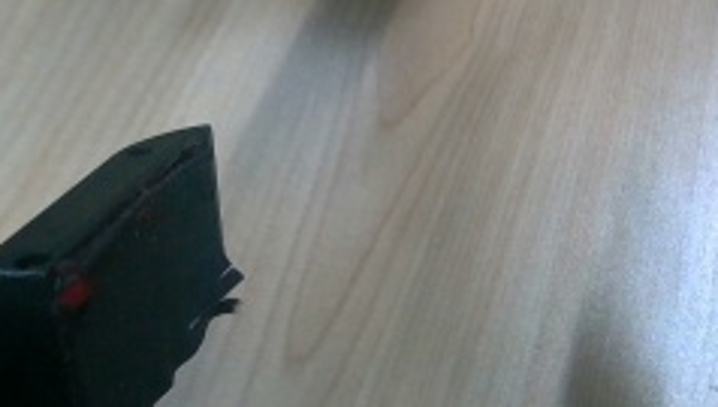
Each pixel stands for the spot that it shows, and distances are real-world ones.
Distance (the point at [598, 302], the point at [402, 4]) = 4 inches.
camera range to the point at [598, 302] = 5 inches.
depth at the point at [260, 221] = 6 inches.
depth of the point at [402, 4] = 7 inches.
the point at [273, 266] range from camera = 6 inches.
the point at [472, 88] z-depth = 6 inches.
